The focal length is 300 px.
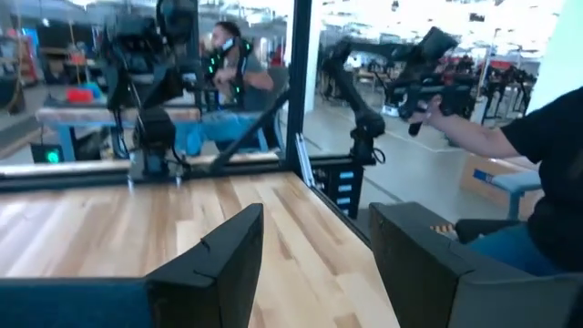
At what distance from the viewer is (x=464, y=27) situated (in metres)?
4.056

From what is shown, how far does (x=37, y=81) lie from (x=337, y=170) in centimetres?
501.7

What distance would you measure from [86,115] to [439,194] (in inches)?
104.00

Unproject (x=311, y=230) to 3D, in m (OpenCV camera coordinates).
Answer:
(0.035, 0.122, 0.561)

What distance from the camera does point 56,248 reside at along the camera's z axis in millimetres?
467

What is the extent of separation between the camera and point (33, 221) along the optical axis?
0.534 meters

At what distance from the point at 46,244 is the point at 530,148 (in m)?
1.112

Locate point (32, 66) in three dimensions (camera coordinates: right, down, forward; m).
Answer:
(-3.562, -1.372, 3.984)

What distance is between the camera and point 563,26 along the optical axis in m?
2.528

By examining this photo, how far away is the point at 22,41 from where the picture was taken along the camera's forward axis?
12.687 ft

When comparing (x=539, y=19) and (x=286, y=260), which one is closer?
(x=286, y=260)

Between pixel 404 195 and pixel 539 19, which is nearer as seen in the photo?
pixel 404 195

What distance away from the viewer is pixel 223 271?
0.061 meters

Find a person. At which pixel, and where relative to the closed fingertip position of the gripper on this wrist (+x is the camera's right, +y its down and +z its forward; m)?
(547,156), offset (0.678, -0.047, 0.681)

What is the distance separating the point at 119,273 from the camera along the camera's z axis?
0.422 m

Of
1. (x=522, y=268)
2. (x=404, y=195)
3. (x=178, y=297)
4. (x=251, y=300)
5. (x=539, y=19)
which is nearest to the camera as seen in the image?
(x=178, y=297)

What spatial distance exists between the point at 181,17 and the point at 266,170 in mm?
439

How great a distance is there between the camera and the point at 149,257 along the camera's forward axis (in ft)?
1.512
